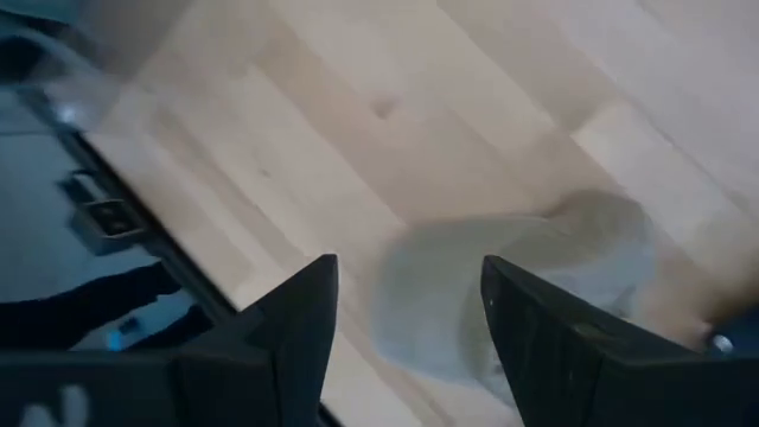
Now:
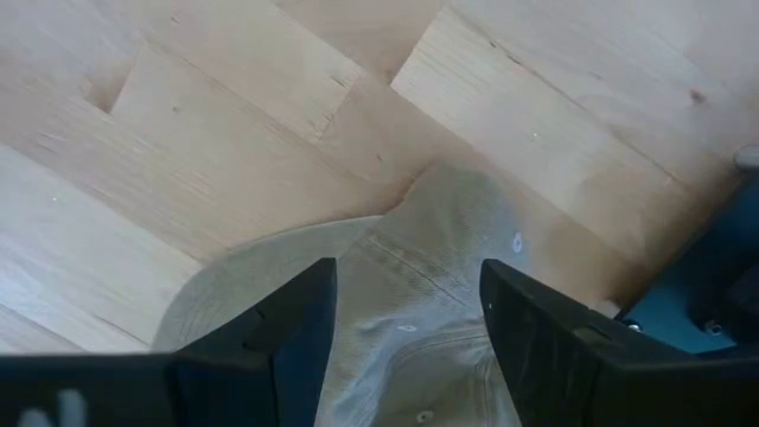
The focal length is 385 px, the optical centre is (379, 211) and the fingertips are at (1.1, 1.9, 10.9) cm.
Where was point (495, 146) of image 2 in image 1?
[637, 189]
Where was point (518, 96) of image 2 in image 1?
[663, 160]
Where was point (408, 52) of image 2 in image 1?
[587, 118]
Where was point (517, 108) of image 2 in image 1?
[660, 167]
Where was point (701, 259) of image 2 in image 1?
out of view
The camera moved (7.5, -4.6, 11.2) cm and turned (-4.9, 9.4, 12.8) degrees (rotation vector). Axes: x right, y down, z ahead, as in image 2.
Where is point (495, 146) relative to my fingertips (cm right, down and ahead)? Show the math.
Match in image 1: (637, 189)
Lens distortion: small
With the camera's turn undone = (637, 189) rotated by (4.9, -9.4, -12.8) degrees = (544, 113)
Shift in x = 544 - 495 = 49 px
Pixels from centre = 544 - 379 = 165 px
Depth = (focal length * move right - pixels from centre * move ahead) / shift = (385 * 7.5 - 165 * 11.2) / 49 = (2887.5 - 1848) / 49 = 1039.5 / 49 = 21.2 cm
Right of the camera = (x - centre x) * depth / focal length = (495 - 379) * 21.2 / 385 = 6.4 cm
Down from the camera = (y - centre y) * depth / focal length = (146 - 211) * 21.2 / 385 = -3.6 cm
From the fingertips = (right, down, depth) - fingertips = (6.4, -3.6, 21.2) - (1.1, 1.9, 10.9) = (5.3, -5.5, 10.3) cm
Is that point where the fingertips would close? no
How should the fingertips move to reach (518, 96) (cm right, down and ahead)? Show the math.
Match in image 1: (663, 160)
Lens distortion: small
With the camera's turn undone = (663, 160) rotated by (4.9, -9.4, -12.8) degrees = (561, 82)
Shift in x = 561 - 518 = 43 px
Pixels from centre = 561 - 379 = 182 px
Depth = (focal length * move right - pixels from centre * move ahead) / shift = (385 * 7.5 - 182 * 11.2) / 43 = (2887.5 - 2038.4) / 43 = 849.1 / 43 = 19.7 cm
Right of the camera = (x - centre x) * depth / focal length = (518 - 379) * 19.7 / 385 = 7.1 cm
Down from the camera = (y - centre y) * depth / focal length = (96 - 211) * 19.7 / 385 = -5.9 cm
From the fingertips = (right, down, depth) - fingertips = (7.1, -5.9, 19.7) - (1.1, 1.9, 10.9) = (6.0, -7.8, 8.8) cm
Is that point where the fingertips would close? no
